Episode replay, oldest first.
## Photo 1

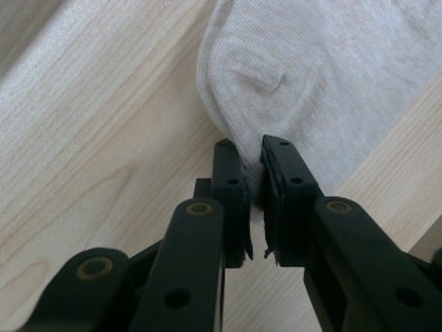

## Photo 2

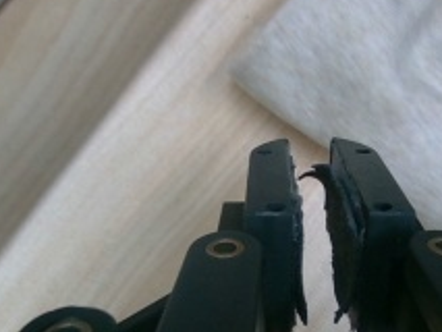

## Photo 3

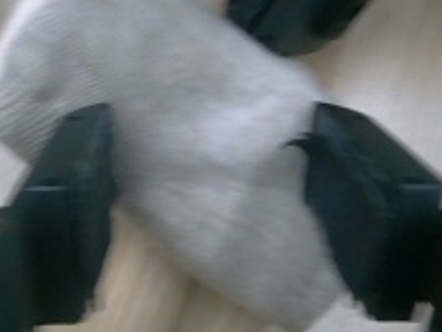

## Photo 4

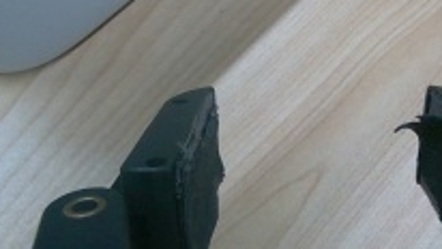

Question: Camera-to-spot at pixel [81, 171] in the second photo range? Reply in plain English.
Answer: It's about 5.6 inches away.

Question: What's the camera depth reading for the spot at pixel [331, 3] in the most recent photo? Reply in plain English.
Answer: Close to 7.2 inches.

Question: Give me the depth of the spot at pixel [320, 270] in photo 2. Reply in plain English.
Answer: I'd estimate 5.5 inches.

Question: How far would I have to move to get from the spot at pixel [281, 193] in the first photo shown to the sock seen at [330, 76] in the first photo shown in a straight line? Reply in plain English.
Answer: Looks like 1.9 inches.

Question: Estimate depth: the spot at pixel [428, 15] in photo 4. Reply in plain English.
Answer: Its depth is about 7.2 inches.

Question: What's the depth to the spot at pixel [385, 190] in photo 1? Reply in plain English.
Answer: I'd say 5.3 inches.

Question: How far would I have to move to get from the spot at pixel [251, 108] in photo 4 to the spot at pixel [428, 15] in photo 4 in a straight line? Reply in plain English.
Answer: Approximately 3.3 inches.

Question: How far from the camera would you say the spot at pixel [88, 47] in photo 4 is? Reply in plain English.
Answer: The spot at pixel [88, 47] in photo 4 sits about 7.0 inches away.

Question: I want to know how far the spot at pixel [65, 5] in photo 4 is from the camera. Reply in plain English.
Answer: Depth: 5.9 inches.

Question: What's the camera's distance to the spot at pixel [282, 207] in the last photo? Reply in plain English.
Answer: Around 6.3 inches.

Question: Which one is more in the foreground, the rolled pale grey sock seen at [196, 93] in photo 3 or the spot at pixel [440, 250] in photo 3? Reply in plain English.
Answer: I'd say the spot at pixel [440, 250] in photo 3.

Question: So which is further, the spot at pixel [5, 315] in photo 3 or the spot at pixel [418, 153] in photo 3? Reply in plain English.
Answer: The farther one is the spot at pixel [418, 153] in photo 3.

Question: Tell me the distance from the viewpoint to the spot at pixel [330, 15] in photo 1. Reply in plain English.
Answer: Around 3.9 inches.

